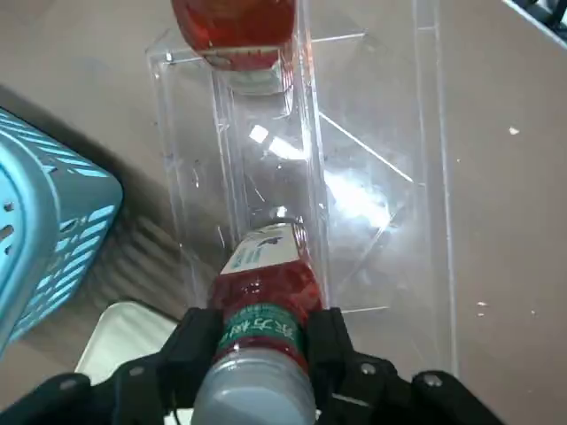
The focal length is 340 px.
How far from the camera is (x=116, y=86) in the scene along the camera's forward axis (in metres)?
0.37

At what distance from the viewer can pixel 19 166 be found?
203 mm

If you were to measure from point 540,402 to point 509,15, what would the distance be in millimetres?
443

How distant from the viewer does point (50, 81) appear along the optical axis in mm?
369

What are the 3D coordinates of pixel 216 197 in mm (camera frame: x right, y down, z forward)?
(-78, -20, 382)

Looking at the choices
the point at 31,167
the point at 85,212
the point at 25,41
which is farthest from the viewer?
the point at 25,41

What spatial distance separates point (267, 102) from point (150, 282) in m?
0.24

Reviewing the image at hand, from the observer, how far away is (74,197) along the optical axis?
26.3 cm

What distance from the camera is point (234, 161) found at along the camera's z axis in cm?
37.6

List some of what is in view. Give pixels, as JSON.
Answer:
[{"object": "tea bottle", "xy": [269, 284]}]

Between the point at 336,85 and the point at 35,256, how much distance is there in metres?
0.31

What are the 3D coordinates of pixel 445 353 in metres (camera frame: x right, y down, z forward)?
(0.188, 0.163, 0.403)

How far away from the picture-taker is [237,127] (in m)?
0.37

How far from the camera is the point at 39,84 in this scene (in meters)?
0.37

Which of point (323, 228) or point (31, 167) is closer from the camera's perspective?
point (31, 167)

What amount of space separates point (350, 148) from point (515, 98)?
183mm

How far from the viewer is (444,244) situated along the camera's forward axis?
0.39 m

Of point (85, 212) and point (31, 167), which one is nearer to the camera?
point (31, 167)
